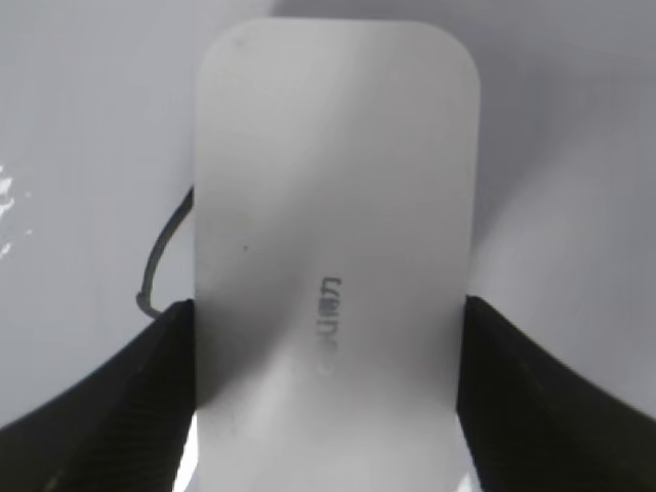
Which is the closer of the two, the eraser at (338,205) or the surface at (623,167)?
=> the eraser at (338,205)
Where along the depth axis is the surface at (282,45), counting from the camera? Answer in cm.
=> 10.5cm
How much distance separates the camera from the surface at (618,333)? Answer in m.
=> 0.164m
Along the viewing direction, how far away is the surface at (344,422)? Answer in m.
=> 0.119m
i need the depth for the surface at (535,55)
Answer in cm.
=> 14.8cm
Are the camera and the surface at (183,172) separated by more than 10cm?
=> yep
